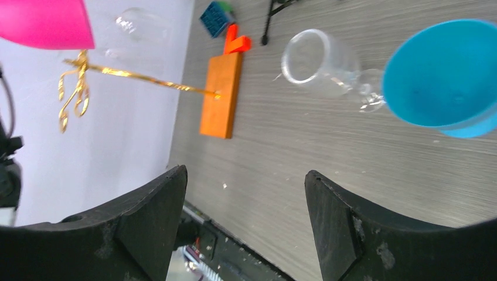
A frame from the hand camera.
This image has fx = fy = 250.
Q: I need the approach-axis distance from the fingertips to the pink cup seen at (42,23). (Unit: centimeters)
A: 19.5 cm
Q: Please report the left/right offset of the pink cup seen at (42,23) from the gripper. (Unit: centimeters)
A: 22.8 cm left
